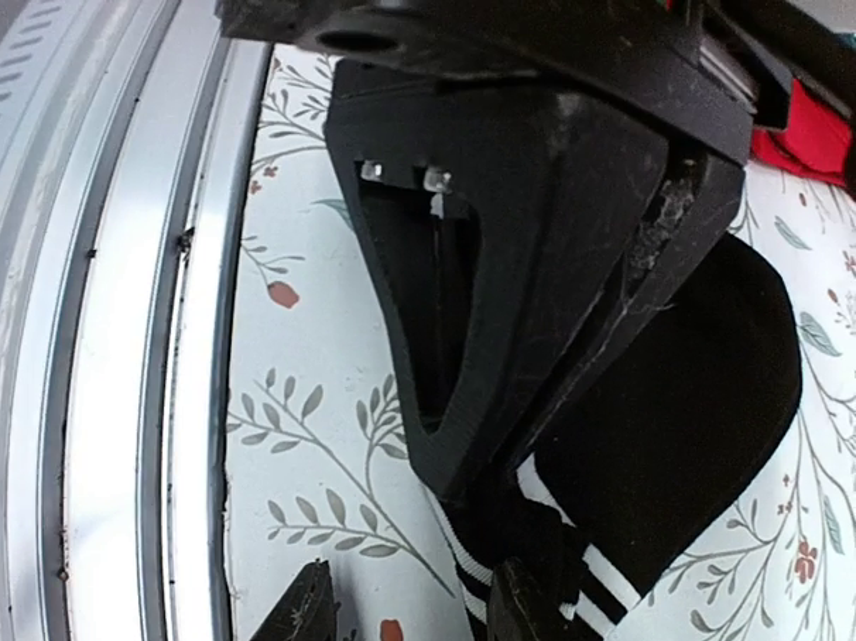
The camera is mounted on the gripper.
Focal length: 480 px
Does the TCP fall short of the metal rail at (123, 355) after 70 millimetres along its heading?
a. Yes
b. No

b

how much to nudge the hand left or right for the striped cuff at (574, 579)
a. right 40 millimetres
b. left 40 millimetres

a

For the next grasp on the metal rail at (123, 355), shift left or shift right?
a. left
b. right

a

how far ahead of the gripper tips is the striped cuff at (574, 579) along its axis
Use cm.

0.6 centimetres

